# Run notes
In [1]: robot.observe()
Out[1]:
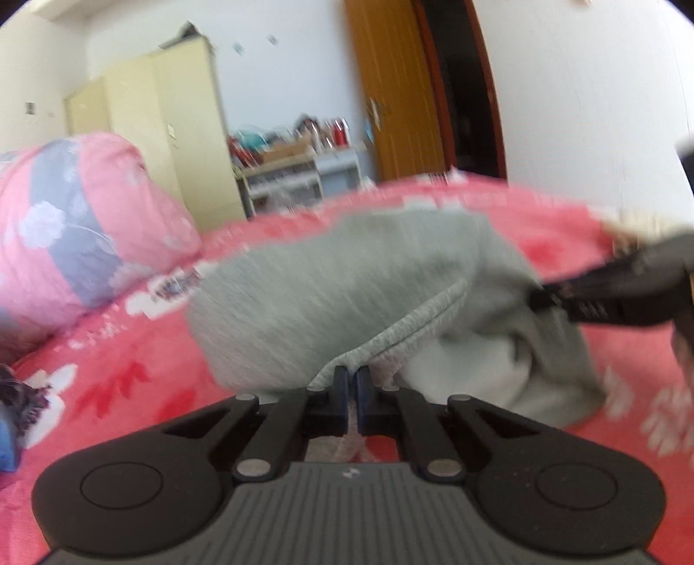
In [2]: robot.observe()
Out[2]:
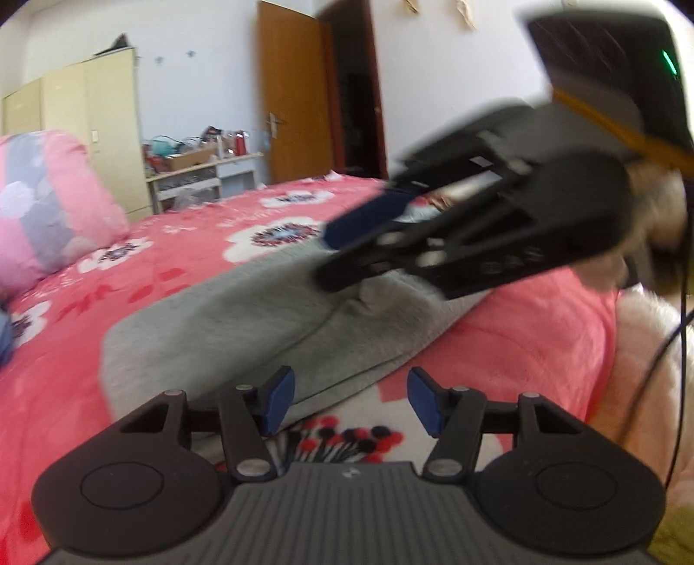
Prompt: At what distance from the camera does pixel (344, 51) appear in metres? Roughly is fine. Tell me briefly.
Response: The photo places pixel (344, 51) at a depth of 2.61 meters.

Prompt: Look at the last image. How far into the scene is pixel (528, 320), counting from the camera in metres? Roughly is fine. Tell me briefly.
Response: The distance from the camera to pixel (528, 320) is 0.24 meters.

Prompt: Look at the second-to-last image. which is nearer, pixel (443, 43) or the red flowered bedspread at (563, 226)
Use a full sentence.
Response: Between pixel (443, 43) and the red flowered bedspread at (563, 226), the lens is nearest to the red flowered bedspread at (563, 226).

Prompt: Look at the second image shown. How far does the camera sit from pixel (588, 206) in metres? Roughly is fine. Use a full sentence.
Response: The estimated depth of pixel (588, 206) from the camera is 0.07 meters.

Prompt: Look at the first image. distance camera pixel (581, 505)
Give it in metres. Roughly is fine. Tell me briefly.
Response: Pixel (581, 505) appears at a camera distance of 0.04 meters.

